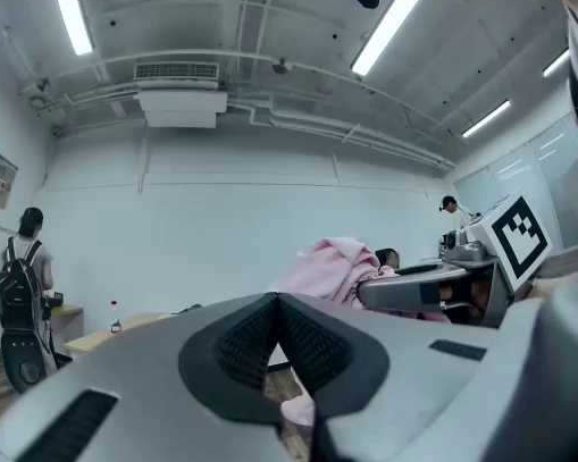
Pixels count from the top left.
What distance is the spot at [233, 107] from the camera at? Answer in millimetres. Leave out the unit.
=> 1766
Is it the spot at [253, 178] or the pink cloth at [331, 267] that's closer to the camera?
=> pink cloth at [331, 267]
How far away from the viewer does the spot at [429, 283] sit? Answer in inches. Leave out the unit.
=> 4
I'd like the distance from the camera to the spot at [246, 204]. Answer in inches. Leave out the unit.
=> 77
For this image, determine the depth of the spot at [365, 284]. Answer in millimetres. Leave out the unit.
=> 149
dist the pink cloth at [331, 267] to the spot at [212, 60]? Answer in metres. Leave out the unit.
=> 2.52
